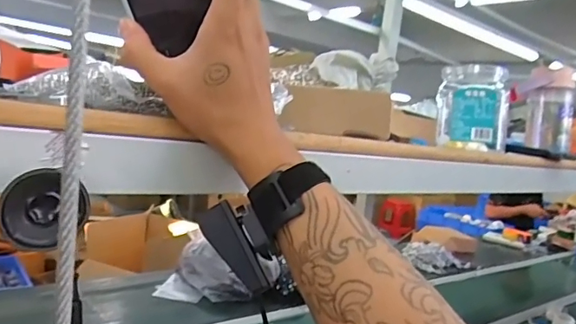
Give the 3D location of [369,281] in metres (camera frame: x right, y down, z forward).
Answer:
(0.048, 0.071, 0.294)

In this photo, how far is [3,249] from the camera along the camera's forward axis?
8.110 feet

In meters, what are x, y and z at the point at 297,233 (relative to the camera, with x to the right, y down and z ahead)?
(0.006, 0.047, 0.325)

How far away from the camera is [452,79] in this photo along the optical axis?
2.656 ft

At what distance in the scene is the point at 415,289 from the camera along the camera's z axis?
293 mm

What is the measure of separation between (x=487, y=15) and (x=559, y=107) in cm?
172.4

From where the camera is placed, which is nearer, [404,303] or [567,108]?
[404,303]

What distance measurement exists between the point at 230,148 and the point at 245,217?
0.051 meters

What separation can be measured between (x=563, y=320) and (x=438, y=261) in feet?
2.060

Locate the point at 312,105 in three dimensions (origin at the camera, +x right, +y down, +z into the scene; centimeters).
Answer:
(2.7, -6.3, 55.5)

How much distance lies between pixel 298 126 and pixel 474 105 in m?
0.346

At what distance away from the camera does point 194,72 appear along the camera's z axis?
0.349m

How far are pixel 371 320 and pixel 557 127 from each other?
851 mm

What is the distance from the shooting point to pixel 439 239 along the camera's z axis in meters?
2.678

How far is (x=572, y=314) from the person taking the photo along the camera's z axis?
168.4 centimetres

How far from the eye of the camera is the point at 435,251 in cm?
229.0

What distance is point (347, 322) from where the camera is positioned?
0.957 ft

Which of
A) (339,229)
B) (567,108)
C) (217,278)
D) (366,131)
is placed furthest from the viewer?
(217,278)

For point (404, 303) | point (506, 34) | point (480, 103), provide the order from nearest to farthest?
1. point (404, 303)
2. point (480, 103)
3. point (506, 34)

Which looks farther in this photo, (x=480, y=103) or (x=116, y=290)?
(x=116, y=290)

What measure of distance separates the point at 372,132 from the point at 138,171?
0.896ft

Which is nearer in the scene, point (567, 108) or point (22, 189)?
point (22, 189)

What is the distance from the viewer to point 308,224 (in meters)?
0.324
